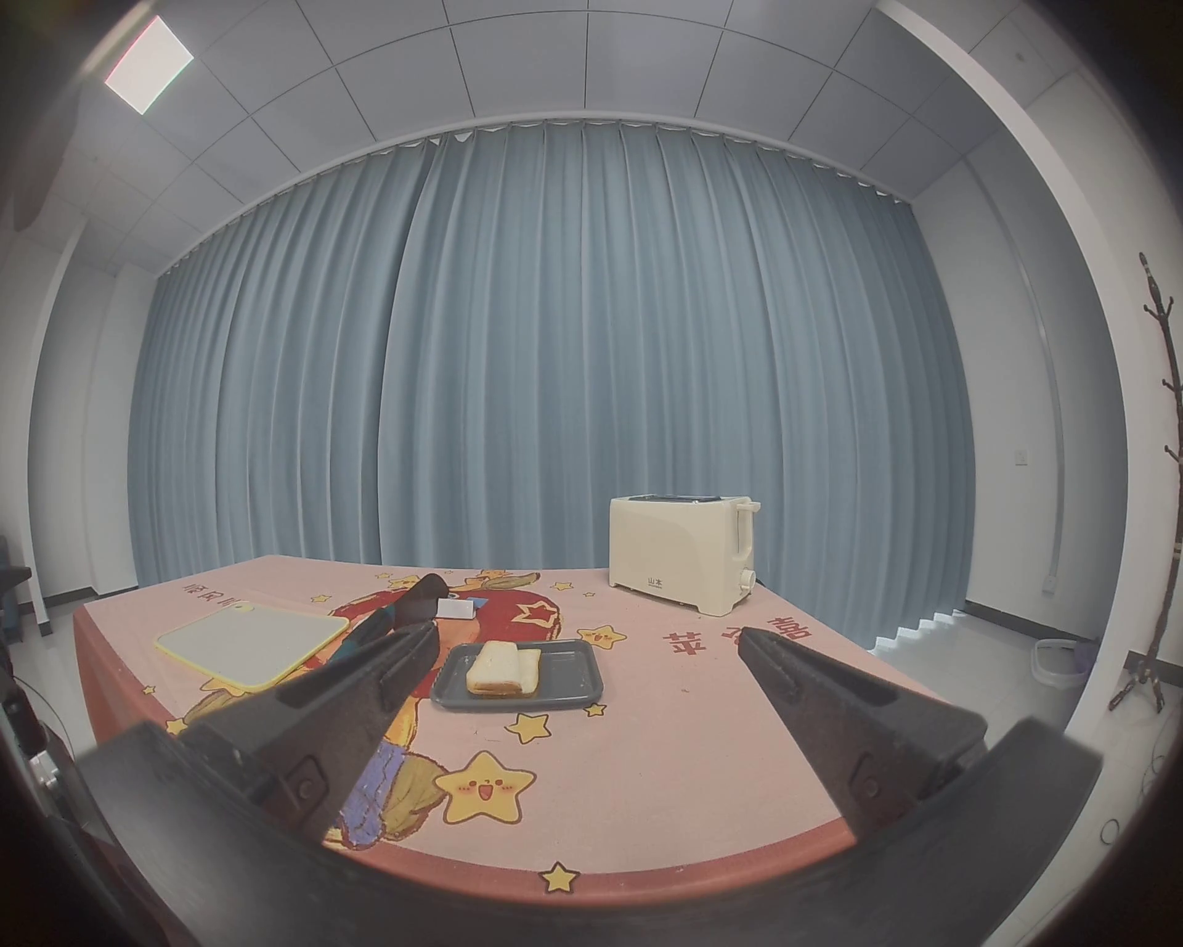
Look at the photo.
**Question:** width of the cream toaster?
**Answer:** The real width of the cream toaster is roughly 0.156 m.

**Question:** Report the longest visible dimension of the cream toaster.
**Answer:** Based on the photo, the length of the cream toaster is estimated at 0.234 m.

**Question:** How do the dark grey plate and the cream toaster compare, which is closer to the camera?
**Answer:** Of the dark grey plate and the cream toaster, nearest the camera position is the dark grey plate.

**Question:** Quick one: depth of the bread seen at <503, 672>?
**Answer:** From where the picture was taken, the bread seen at <503, 672> is about 0.259 m away.

